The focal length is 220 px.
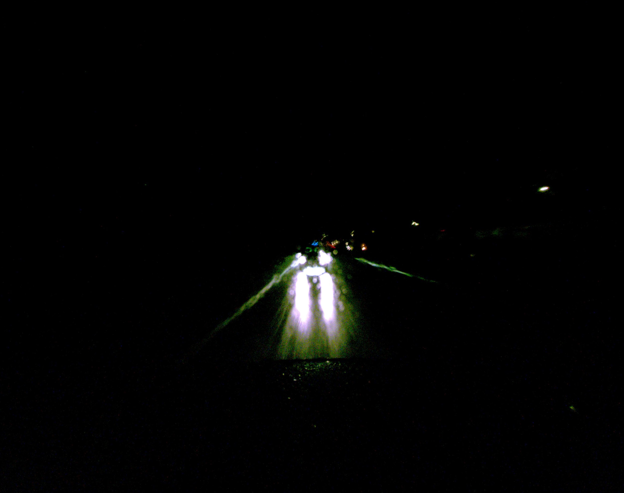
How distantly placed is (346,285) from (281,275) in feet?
13.9

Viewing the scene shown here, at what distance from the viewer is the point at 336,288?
871 cm

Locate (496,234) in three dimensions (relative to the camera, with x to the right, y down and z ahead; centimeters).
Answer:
(1697, -129, 2025)

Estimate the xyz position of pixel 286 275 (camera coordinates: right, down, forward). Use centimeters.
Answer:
(-160, 156, 1294)

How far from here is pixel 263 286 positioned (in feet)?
27.9

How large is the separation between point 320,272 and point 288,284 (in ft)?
11.5

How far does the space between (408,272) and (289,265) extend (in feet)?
28.6

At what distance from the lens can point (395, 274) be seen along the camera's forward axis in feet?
39.6

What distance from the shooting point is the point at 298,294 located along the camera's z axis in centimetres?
767

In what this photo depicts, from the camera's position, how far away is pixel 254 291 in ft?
25.2

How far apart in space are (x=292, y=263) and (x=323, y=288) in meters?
10.8

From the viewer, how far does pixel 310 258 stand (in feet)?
42.4

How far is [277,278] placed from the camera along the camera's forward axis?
35.9 feet

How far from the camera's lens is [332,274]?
12.5 m

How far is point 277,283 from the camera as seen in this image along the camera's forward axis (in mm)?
10016

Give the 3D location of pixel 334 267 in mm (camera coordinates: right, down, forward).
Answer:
(1570, 1415, 16437)
